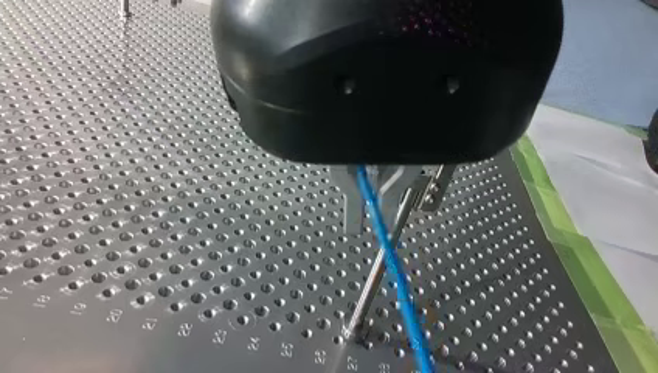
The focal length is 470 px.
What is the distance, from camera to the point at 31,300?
0.262 metres

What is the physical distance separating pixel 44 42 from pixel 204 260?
0.381 metres

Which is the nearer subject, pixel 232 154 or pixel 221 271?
pixel 221 271

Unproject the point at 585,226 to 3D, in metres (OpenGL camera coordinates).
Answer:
(0.266, -0.026, -0.501)

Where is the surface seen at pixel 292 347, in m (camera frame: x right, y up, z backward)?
(-0.025, -0.087, -0.281)

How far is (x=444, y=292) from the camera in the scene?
35.5 centimetres

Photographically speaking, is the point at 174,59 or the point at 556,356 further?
the point at 174,59

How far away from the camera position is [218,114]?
49.8cm

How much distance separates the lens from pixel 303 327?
0.295m

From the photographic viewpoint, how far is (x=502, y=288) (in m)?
0.377

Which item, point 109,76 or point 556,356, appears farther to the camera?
point 109,76

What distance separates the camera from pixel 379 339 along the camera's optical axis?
0.992ft

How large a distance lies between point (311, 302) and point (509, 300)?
0.161m

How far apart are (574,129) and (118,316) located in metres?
0.747

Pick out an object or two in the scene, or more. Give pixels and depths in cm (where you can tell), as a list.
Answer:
- thin upright post (371, 292): 28.1 cm
- cable (388, 257)

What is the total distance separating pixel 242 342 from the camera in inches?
10.82

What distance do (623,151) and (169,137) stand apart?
0.705 metres

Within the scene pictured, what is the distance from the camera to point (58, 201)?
33.1 cm
